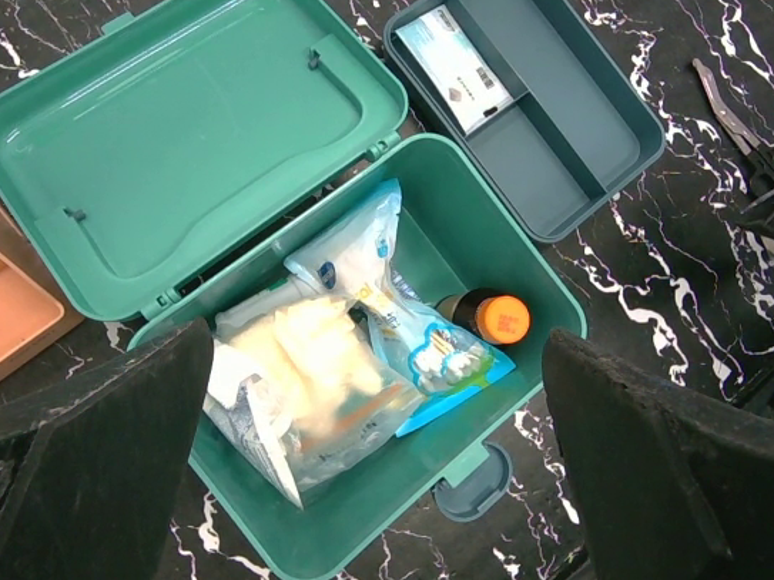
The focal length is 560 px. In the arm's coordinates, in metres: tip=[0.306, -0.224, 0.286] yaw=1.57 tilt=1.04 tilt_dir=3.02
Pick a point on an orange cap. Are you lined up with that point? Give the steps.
Orange cap: pixel (498, 317)
Going straight down, the gripper lands at: (311, 343)
Error right in the picture ≈ 0.108 m
Error up in the picture ≈ 0.016 m
Picture right, in the arm's axes = (cos(yaw), sin(yaw)) = (cos(1.57), sin(1.57)) = (0.001, 1.000)
Picture up, in the arm's axes = (-sin(yaw), cos(yaw)) = (-1.000, 0.001)
Move = error right × picture right + error up × picture up = 0.108 × (0.001, 1.000) + 0.016 × (-1.000, 0.001) = (-0.016, 0.108) m
Target = tip + move = (0.306, -0.224) + (-0.016, 0.108) = (0.290, -0.116) m
Length of the move = √((-0.016)² + 0.108²) = 0.109 m
Lined up (within 0.02 m)? 0.109 ≥ 0.02, so no
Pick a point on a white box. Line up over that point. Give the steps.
White box: pixel (455, 54)
Going straight down, the gripper lands at: (311, 343)
Error right in the picture ≈ 0.114 m
Error up in the picture ≈ 0.234 m
Picture right, in the arm's axes = (cos(yaw), sin(yaw)) = (cos(1.57), sin(1.57)) = (0.001, 1.000)
Picture up, in the arm's axes = (-sin(yaw), cos(yaw)) = (-1.000, 0.001)
Move = error right × picture right + error up × picture up = 0.114 × (0.001, 1.000) + 0.234 × (-1.000, 0.001) = (-0.234, 0.114) m
Target = tip + move = (0.306, -0.224) + (-0.234, 0.114) = (0.072, -0.110) m
Length of the move = √((-0.234)² + 0.114²) = 0.260 m
Lined up before the move (within 0.02 m)? 0.260 ≥ 0.02, so no
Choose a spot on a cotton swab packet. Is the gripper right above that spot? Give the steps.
Cotton swab packet: pixel (444, 362)
Going straight down, the gripper lands at: (311, 343)
Error right in the picture ≈ 0.083 m
Error up in the picture ≈ -0.011 m
Picture right, in the arm's axes = (cos(yaw), sin(yaw)) = (cos(1.57), sin(1.57)) = (0.001, 1.000)
Picture up, in the arm's axes = (-sin(yaw), cos(yaw)) = (-1.000, 0.001)
Move = error right × picture right + error up × picture up = 0.083 × (0.001, 1.000) + (-0.011) × (-1.000, 0.001) = (0.011, 0.083) m
Target = tip + move = (0.306, -0.224) + (0.011, 0.083) = (0.317, -0.141) m
Length of the move = √(0.011² + 0.083²) = 0.084 m
Lined up (within 0.02 m)? 0.084 ≥ 0.02, so no
